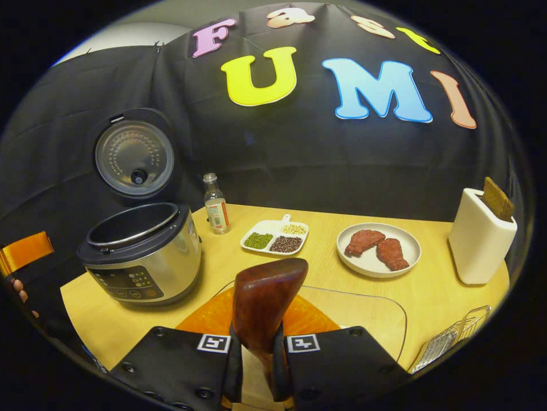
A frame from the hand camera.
[INFO] further back: the spot at x=220, y=117 or the spot at x=409, y=196: the spot at x=220, y=117
[INFO] depth of the spot at x=301, y=208: 699 mm
[INFO] camera proximity the spot at x=378, y=295 vs the spot at x=223, y=156: the spot at x=378, y=295
[INFO] distance the spot at x=301, y=208 to the spot at x=230, y=101: 567 mm
[INFO] straight-line distance the spot at x=156, y=91 to the spot at x=220, y=117: 475 mm
[INFO] depth of the spot at x=156, y=91: 637 mm
